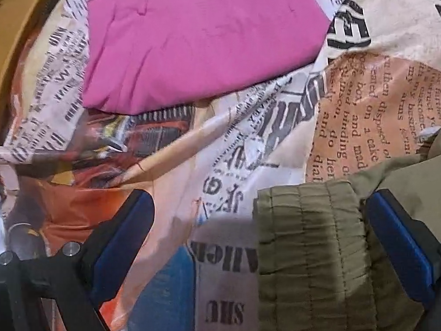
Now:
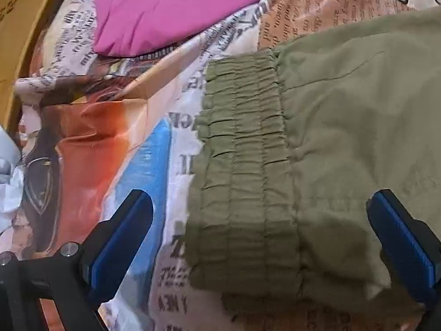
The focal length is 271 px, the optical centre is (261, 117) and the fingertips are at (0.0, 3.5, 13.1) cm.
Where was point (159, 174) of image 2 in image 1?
[182, 318]
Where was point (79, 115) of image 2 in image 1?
[66, 201]
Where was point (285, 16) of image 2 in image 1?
[346, 100]
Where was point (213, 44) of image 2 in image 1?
[245, 119]
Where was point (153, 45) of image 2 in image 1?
[161, 102]
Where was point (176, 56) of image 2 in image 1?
[195, 136]
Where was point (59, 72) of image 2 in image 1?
[37, 131]
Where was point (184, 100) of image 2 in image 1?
[207, 211]
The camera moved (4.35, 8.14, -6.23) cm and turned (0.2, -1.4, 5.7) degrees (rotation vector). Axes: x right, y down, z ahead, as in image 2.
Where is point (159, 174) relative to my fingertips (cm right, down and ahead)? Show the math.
Same point in image 1: (182, 318)
Lens distortion: too large to triangulate
Depth ≈ 18.5 cm
Right of the camera ≈ -7.5 cm
Down from the camera ≈ 4.2 cm
Offset = (right, down, depth) - fingertips = (-7.5, 4.2, 18.5) - (0.0, 3.5, 13.1) = (-7.5, 0.7, 5.4) cm
Would the fingertips close on that exact spot? no
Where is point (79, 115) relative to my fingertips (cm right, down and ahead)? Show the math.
Same point in image 1: (66, 201)
Lens distortion: too large to triangulate
Depth ≈ 22.8 cm
Right of the camera ≈ -18.4 cm
Down from the camera ≈ -0.2 cm
Offset = (right, down, depth) - fingertips = (-18.4, -0.2, 22.8) - (0.0, 3.5, 13.1) = (-18.4, -3.7, 9.7) cm
Would the fingertips close on that exact spot? no
